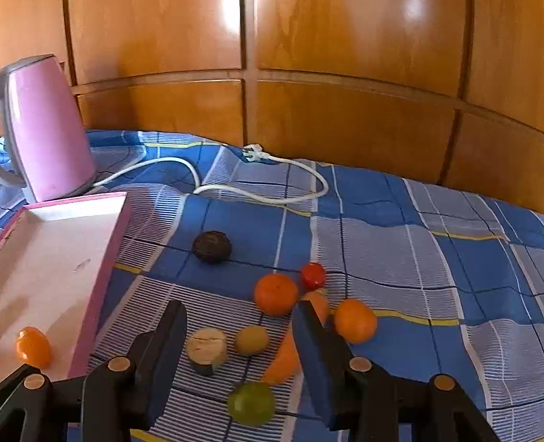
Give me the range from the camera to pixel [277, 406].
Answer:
18.8 centimetres.
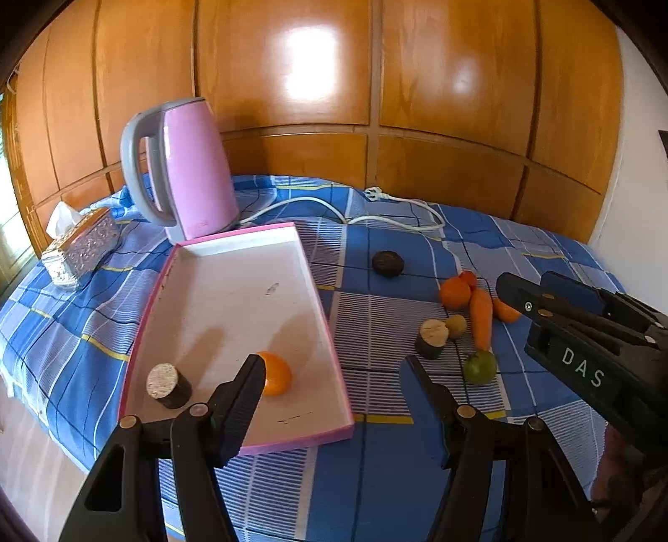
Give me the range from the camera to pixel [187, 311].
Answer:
26.5 centimetres.
